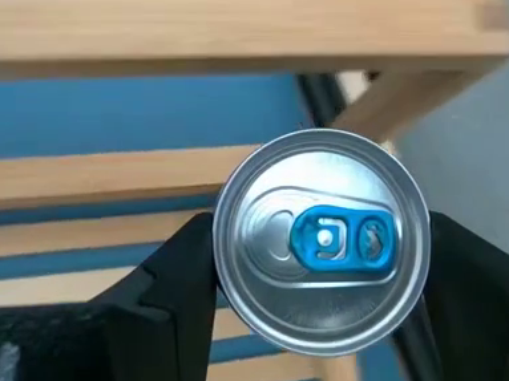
Estimate the distance from the camera to the silver can near <320, 243>. Use a full sentence.
The silver can near <320, 243> appears at a camera distance of 96 millimetres.
